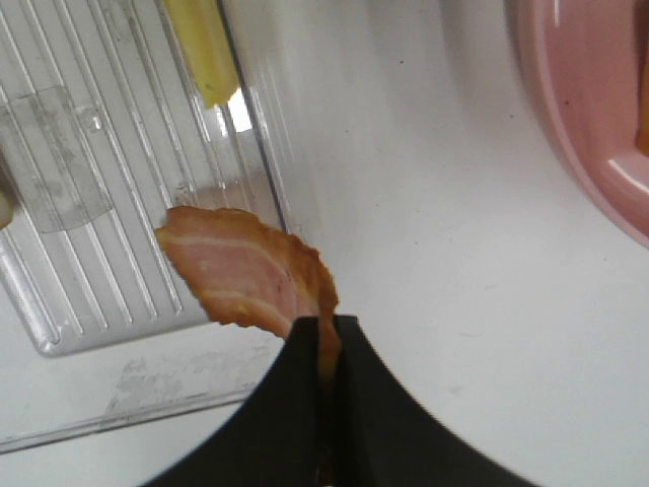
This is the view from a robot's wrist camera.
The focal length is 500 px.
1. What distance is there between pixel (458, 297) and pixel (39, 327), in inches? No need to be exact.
7
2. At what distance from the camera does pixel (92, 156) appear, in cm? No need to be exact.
19
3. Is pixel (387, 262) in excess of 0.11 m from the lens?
Yes
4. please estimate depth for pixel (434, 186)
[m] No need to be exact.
0.20
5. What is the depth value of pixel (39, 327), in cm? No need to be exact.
22
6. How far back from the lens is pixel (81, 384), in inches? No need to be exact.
9
